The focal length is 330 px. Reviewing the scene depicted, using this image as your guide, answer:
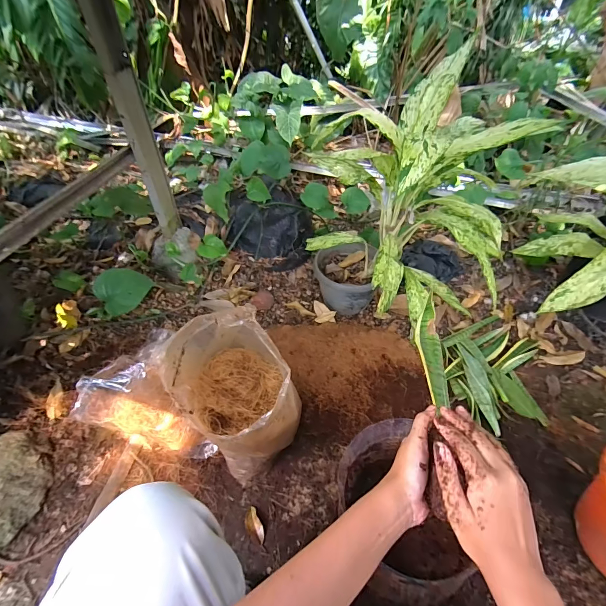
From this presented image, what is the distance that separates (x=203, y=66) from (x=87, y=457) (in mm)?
2194

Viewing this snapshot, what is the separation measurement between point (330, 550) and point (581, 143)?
6.322ft

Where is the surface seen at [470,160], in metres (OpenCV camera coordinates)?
(0.777, -0.657, 1.507)

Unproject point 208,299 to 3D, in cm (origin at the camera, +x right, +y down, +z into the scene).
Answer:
(-33.7, -1.2, 116.4)

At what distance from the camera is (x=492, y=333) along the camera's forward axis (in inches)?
41.59

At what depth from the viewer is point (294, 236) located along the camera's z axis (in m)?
1.157

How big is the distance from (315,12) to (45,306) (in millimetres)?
1793

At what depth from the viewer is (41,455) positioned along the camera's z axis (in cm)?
73.0

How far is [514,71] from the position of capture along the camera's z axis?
4.434 ft

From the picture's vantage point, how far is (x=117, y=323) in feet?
3.347

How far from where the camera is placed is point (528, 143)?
1.398 metres

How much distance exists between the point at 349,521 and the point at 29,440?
79.9 centimetres

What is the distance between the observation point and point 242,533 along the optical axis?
68.9 cm

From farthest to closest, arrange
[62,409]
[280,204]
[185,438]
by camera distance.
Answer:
[280,204] → [62,409] → [185,438]

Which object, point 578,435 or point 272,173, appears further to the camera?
point 272,173

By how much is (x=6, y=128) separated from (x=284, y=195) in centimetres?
179.3

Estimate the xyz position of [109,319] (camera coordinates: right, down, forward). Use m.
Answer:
(-0.597, 0.052, 1.005)

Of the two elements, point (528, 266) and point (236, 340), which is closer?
point (236, 340)

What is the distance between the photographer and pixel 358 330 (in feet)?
3.372

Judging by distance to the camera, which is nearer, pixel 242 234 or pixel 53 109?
pixel 242 234

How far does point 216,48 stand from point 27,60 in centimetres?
103.6

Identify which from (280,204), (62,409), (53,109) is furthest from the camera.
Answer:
(53,109)

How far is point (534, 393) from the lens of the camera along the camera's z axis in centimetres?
91.0
